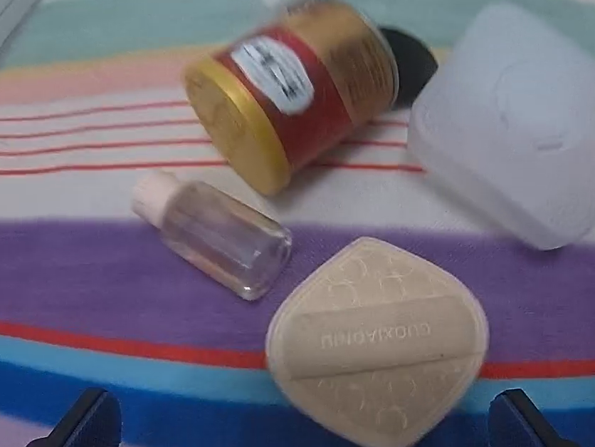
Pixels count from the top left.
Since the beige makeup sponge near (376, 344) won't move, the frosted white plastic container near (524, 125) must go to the left in the image to meet it.
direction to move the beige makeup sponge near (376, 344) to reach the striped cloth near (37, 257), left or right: left
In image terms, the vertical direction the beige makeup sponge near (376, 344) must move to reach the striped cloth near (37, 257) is up.
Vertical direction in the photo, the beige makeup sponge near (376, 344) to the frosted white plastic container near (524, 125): up.
